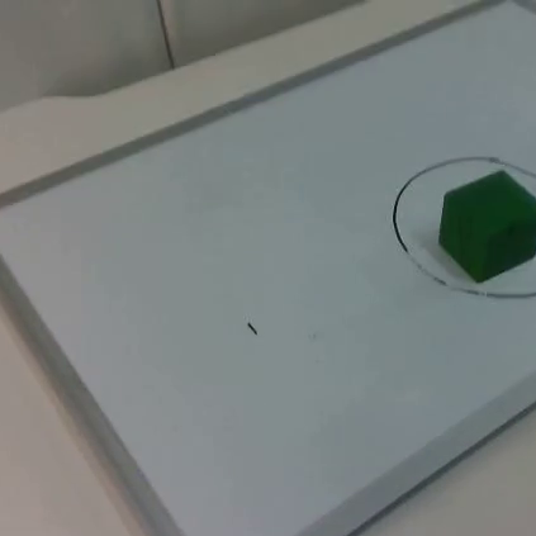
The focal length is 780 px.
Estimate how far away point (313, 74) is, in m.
0.715
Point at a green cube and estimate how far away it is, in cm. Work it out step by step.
Pixel: (492, 221)
Opposite edges: (473, 183), (512, 268)
Span in pixels = √((512 - 473)² + (268 - 183)²) = 94 px
True span ≈ 6.4 cm
Distance = focal length × true span / span in pixels = 780 × 6.4 / 94 = 53.1 cm
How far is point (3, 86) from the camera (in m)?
0.691
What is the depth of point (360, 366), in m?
0.487
